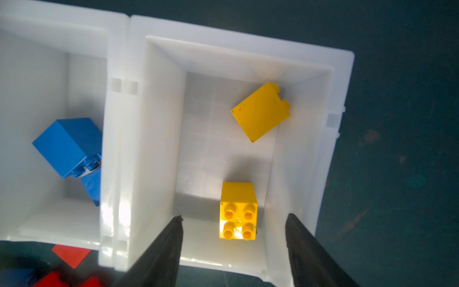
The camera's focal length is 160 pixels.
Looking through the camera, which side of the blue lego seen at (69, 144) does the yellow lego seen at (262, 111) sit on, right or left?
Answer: right
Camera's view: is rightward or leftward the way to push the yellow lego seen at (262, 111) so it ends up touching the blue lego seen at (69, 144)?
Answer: leftward
